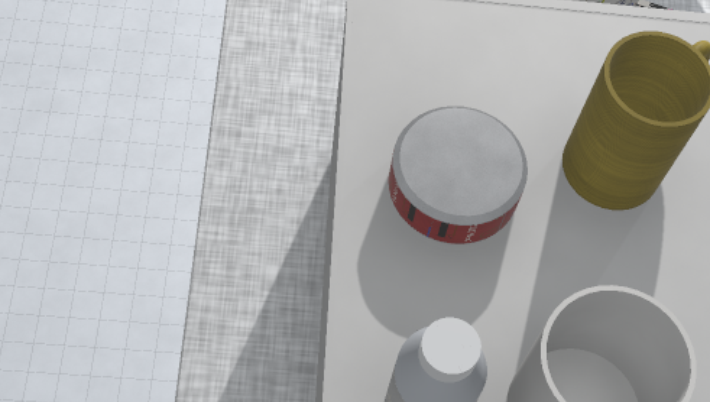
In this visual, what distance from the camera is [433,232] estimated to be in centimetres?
68.1

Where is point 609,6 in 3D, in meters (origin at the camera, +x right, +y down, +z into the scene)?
(0.183, -0.140, 0.791)

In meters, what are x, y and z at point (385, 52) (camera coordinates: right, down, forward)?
(0.021, -0.101, 0.759)

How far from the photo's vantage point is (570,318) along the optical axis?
611 millimetres

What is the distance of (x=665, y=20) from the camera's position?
79.0 cm

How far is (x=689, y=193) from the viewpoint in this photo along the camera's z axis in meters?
0.723

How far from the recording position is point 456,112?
2.290 feet

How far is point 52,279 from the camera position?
1927mm

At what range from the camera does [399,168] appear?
677 millimetres

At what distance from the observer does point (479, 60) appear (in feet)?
2.498

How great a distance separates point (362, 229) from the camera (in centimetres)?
69.4
